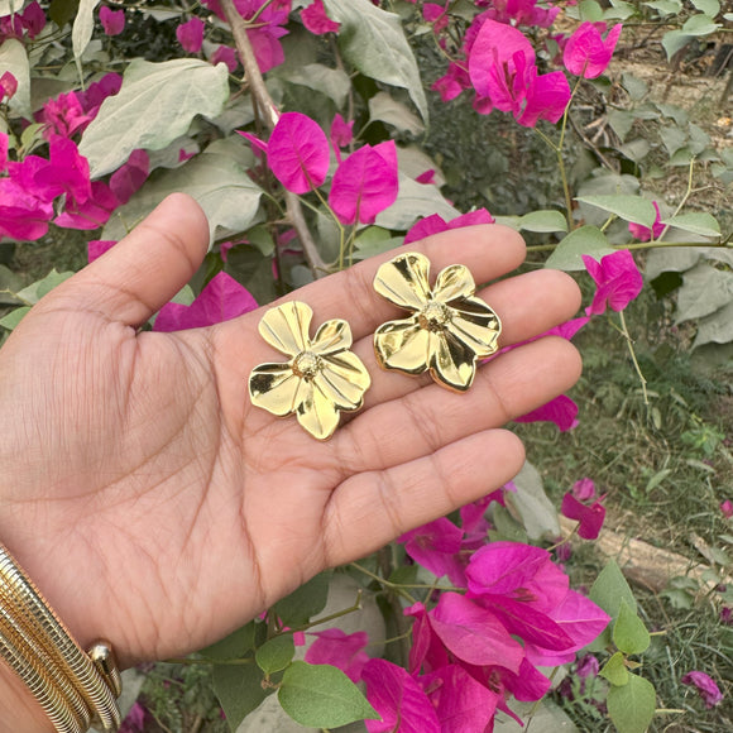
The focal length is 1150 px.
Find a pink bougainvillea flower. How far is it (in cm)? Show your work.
Pixel: (207, 306)
Edge pixels: (153, 326), (248, 291)
Apparent size = sqrt((248 - 153)**2 + (326 - 291)**2) = 101 px
Actual size ~ 3.1 cm
Distance from the camera = focal length * actual size / apparent size = 1150 * 3.1 / 101 = 35.3 cm
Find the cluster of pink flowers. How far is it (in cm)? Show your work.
Pixel: (470, 631)
Edge pixels: (369, 702), (561, 573)
Apparent size = sqrt((561 - 369)**2 + (702 - 573)**2) = 231 px
Actual size ~ 6.4 cm
Distance from the camera = focal length * actual size / apparent size = 1150 * 6.4 / 231 = 31.9 cm
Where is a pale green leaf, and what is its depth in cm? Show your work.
Pixel: (204, 187)
Edge pixels: (115, 211), (258, 187)
Apparent size = sqrt((258 - 115)**2 + (211 - 187)**2) = 145 px
Actual size ~ 4.8 cm
Distance from the camera = focal length * actual size / apparent size = 1150 * 4.8 / 145 = 38.1 cm
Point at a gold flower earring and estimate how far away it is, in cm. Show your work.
Pixel: (435, 322)
Edge pixels: (391, 260), (473, 379)
Apparent size = sqrt((473 - 391)**2 + (379 - 260)**2) = 145 px
Actual size ~ 4.7 cm
Distance from the camera = focal length * actual size / apparent size = 1150 * 4.7 / 145 = 37.3 cm
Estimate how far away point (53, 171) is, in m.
0.354
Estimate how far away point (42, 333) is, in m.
0.340
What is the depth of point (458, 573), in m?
0.359
